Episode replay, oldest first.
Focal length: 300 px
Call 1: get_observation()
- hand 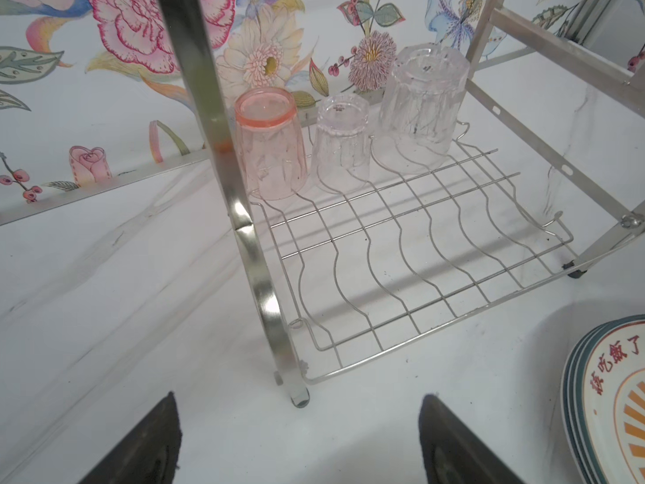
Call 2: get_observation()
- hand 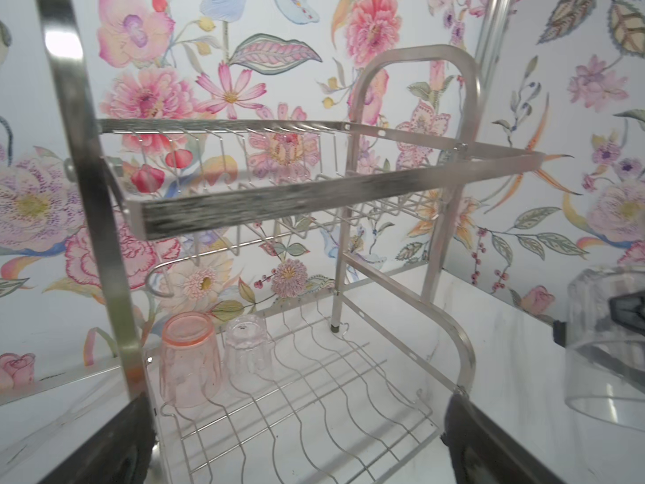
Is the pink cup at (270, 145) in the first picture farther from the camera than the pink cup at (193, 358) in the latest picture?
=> no
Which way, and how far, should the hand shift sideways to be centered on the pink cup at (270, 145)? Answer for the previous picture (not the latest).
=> 0.9 inches left
